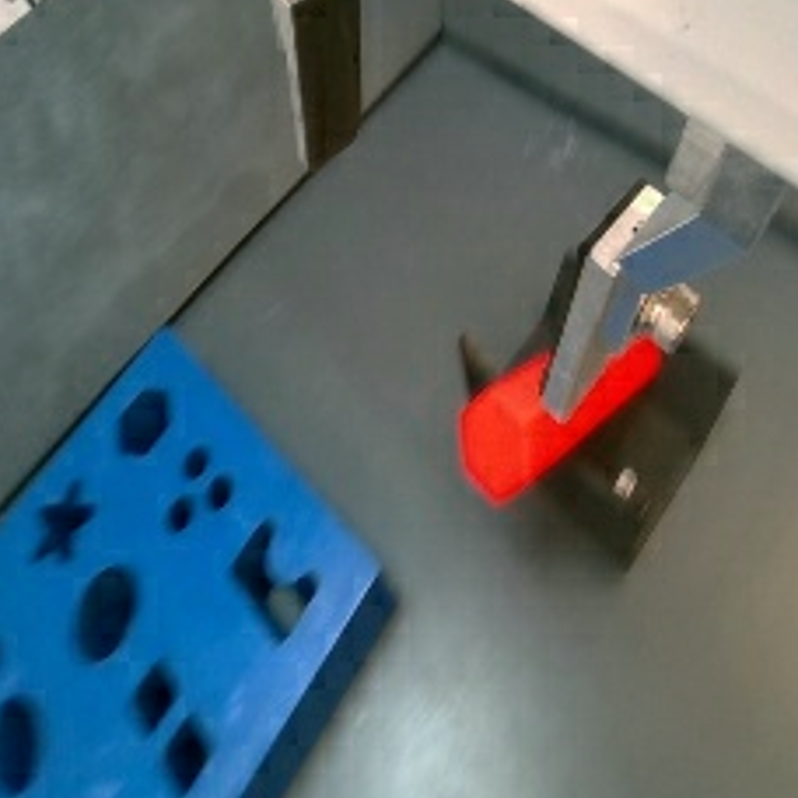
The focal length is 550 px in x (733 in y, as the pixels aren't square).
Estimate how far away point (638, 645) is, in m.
0.30
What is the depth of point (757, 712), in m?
0.28
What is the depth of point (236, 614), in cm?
30.7
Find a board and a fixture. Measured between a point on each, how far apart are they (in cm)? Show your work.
Board: pixel (159, 589), depth ≈ 32.3 cm
Fixture: pixel (649, 456), depth ≈ 33.4 cm
Difference in the image plane ≈ 30.1 cm
Depth difference = 33.4 − 32.3 = 1.1 cm
Total distance = √(difference in the image plane² + depth difference²) = √(30.1² + 1.1²) = 30.1 cm
